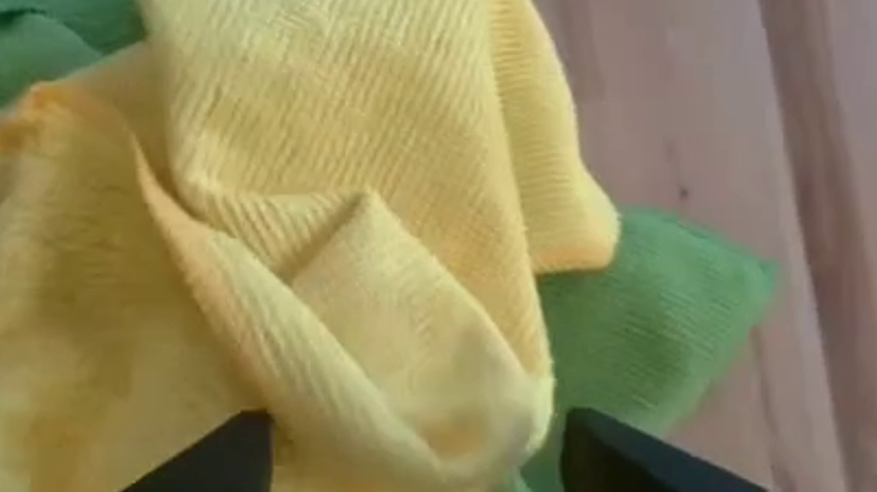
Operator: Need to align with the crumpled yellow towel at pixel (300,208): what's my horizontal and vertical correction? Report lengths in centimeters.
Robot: Left: 2.0 cm, up: 3.1 cm.
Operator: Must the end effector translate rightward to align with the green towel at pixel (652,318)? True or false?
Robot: True.
